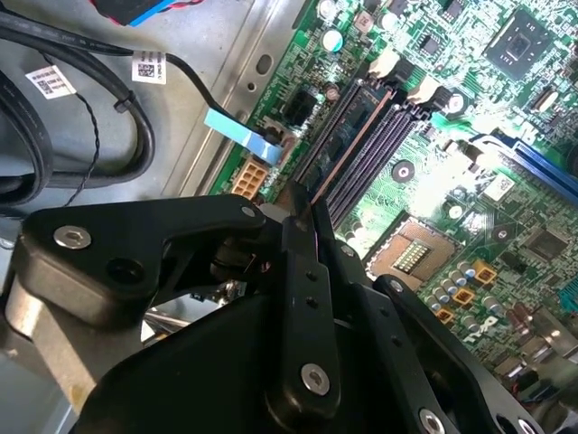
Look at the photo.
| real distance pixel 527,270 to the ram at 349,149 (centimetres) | 14 |
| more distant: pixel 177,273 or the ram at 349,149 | ram at 349,149 |
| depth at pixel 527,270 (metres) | 0.22 |
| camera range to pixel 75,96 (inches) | 7 |
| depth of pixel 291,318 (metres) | 0.07 |
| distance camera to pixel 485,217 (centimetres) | 20 |
